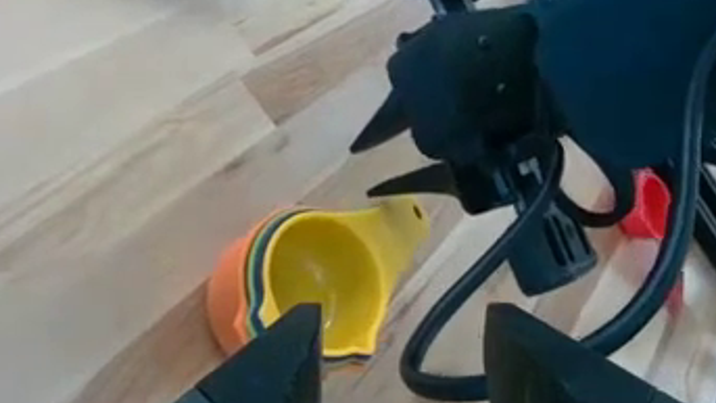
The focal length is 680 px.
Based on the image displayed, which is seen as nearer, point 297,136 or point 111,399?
point 111,399

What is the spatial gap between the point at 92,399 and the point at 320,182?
0.626 feet

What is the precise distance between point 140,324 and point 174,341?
0.063 feet

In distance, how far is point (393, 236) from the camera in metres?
0.376

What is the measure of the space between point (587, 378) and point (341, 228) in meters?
0.277

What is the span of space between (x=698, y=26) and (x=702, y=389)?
55.7cm

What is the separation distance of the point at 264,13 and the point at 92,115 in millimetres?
148

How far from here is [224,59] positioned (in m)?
0.419

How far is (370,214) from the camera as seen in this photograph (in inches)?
14.53

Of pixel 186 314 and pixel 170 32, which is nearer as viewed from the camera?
pixel 186 314

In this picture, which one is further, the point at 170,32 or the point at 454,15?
the point at 170,32

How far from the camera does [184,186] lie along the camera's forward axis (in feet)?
1.228

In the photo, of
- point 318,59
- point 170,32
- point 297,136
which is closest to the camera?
point 170,32

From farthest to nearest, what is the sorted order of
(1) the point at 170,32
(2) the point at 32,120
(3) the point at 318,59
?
(3) the point at 318,59
(1) the point at 170,32
(2) the point at 32,120

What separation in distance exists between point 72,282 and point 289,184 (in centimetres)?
14.5

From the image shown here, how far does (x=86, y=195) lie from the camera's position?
0.338 m

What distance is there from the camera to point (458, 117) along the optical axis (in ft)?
0.839

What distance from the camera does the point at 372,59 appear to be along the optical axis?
1.655 feet

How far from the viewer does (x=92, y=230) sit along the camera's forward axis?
1.097 feet

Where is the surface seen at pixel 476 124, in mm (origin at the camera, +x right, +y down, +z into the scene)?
(45, -29, 255)

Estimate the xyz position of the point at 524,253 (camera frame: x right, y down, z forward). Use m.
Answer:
(0.074, 0.023, 0.301)

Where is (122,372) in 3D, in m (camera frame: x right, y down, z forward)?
(-0.113, 0.082, 0.321)

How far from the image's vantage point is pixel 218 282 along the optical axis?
1.143ft
